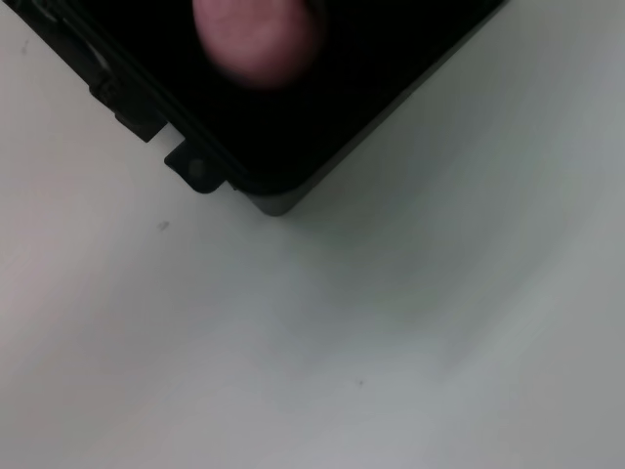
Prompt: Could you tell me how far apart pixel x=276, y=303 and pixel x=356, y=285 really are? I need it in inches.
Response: 1.6

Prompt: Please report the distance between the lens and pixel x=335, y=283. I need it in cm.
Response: 30.1

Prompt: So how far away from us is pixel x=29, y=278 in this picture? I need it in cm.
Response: 30.1

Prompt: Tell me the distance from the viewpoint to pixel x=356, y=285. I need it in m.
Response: 0.301

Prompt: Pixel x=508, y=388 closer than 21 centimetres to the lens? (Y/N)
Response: N.

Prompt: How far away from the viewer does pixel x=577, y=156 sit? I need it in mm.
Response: 312

